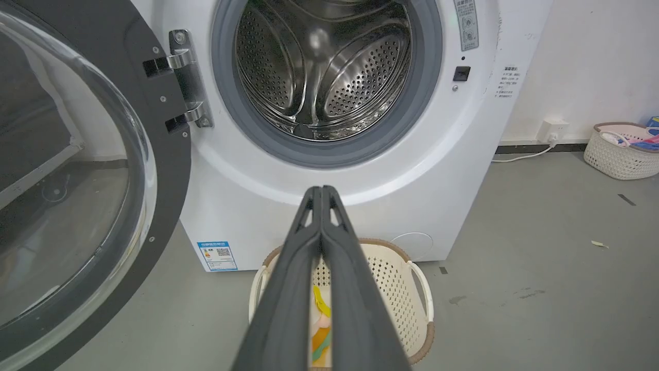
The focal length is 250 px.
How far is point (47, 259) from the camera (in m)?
0.256
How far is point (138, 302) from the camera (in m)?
0.588
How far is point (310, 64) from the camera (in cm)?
69.2
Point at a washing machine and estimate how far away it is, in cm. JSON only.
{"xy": [191, 107], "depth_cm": 37.5}
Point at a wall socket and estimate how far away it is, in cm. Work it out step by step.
Location: (554, 127)
Endpoints: (538, 131), (566, 131)
Size in the image = 566 - 538 = 28 px
Real size ≈ 11.4 cm
Distance from the camera = focal length * real size / size in the image = 250 * 11.4 / 28 = 101.8 cm
